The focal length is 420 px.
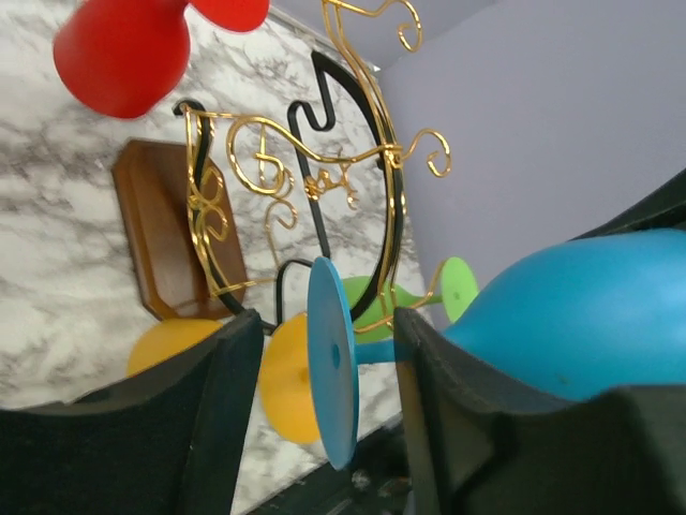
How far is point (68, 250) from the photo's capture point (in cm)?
38.8

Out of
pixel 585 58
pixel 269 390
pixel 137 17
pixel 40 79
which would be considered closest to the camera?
pixel 269 390

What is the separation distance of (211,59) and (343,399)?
581mm

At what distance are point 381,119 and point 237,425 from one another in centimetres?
25.8

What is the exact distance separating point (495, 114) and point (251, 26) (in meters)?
0.718

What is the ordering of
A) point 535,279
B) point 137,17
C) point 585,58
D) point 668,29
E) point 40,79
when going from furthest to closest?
point 585,58 → point 668,29 → point 40,79 → point 137,17 → point 535,279

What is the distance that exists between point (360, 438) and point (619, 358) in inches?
22.12

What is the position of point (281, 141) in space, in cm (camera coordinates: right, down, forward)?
(-10.3, -19.1, 65.6)

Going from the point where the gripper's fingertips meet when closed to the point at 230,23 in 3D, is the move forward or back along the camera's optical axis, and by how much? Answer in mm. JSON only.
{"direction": "forward", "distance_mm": 92}

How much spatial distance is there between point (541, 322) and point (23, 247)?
0.412m

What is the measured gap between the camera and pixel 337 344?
147 millimetres

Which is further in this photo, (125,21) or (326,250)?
(326,250)

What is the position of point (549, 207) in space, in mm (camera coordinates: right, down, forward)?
(385, -106, 795)

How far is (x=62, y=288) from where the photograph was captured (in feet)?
1.241

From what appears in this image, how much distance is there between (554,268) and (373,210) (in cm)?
66.7

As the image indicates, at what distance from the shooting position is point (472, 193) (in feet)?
2.917

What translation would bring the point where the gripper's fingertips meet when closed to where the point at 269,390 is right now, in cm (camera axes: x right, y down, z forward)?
(-3.5, 5.0, 7.8)

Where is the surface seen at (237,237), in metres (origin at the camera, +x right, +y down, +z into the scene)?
(-0.139, -0.032, 0.534)

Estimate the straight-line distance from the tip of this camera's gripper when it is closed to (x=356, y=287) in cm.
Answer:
31.3

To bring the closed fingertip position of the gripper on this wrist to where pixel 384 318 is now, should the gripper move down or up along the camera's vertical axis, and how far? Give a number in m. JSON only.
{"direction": "down", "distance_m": 0.025}

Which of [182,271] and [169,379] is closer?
[169,379]

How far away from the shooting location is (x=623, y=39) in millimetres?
710

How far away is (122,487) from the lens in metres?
0.057

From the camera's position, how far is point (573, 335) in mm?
151

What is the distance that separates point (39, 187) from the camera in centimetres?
38.1

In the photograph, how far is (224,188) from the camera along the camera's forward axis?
537 millimetres

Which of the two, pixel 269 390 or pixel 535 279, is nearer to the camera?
pixel 535 279
